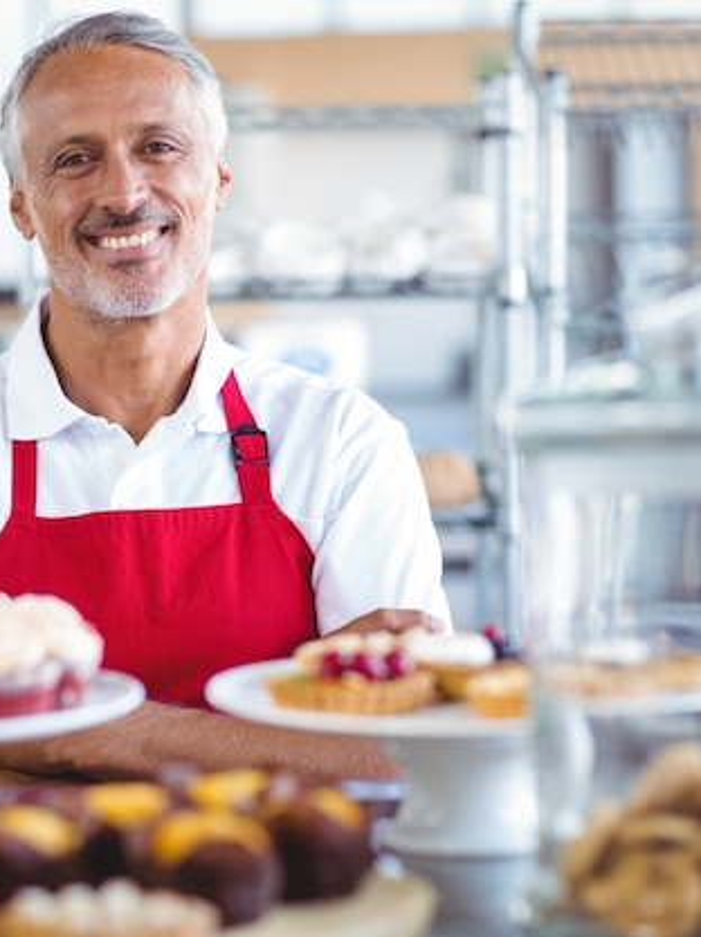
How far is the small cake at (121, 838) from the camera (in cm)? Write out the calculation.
Opposite edges: (129, 782), (129, 877)
True size ≈ 5.1 cm
Apparent size = 877 − 782 = 95 px
Focal length ≈ 1900 px
Distance = focal length × true size / apparent size = 1900 × 5.1 / 95 = 102.0 cm
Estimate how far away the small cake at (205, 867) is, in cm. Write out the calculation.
Opposite edges: (143, 868), (281, 868)
True size ≈ 7.2 cm
Apparent size = 281 − 143 = 138 px
Distance = focal length × true size / apparent size = 1900 × 7.2 / 138 = 99.1 cm
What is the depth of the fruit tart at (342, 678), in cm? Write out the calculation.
Opposite edges: (268, 686), (436, 685)
True size ≈ 11.3 cm
Apparent size = √((436 − 268)² + (686 − 685)²) = 168 px
Distance = focal length × true size / apparent size = 1900 × 11.3 / 168 = 127.8 cm
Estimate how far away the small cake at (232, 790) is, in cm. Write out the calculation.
Opposite edges: (188, 784), (263, 792)
True size ≈ 4.3 cm
Apparent size = √((263 − 188)² + (792 − 784)²) = 75 px
Distance = focal length × true size / apparent size = 1900 × 4.3 / 75 = 108.9 cm
